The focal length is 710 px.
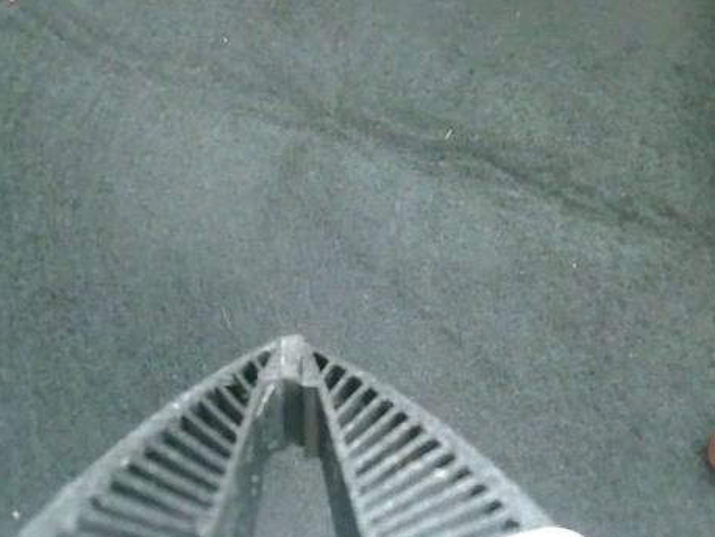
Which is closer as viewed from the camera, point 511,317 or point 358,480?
point 358,480

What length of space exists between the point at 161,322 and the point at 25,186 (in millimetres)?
57

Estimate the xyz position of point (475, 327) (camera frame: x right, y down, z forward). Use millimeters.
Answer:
(31, 15, 186)

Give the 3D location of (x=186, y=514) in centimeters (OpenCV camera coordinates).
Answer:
(-2.0, 2.9, 8.5)

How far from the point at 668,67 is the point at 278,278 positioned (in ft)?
0.458

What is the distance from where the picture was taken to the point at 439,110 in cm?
21.2

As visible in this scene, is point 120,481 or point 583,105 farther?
point 583,105

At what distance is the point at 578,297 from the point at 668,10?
0.360 ft

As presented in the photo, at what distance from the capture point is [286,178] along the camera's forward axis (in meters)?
0.201

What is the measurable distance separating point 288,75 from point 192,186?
0.047 metres

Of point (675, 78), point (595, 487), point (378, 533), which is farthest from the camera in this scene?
point (675, 78)

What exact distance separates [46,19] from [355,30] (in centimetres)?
9.7

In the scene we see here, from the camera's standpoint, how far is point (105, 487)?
0.086 meters

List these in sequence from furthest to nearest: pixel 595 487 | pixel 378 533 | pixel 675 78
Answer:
1. pixel 675 78
2. pixel 595 487
3. pixel 378 533

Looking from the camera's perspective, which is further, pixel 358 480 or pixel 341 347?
pixel 341 347

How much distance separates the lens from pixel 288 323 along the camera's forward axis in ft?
0.607

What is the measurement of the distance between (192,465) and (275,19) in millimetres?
168

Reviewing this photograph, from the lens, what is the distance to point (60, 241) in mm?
191

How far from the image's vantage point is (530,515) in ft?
0.275

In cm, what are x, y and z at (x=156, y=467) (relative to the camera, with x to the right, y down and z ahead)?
(-2.5, 2.5, 9.1)

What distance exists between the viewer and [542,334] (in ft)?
0.609

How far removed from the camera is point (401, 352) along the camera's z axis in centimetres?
18.3

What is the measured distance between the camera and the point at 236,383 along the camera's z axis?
11.2 cm
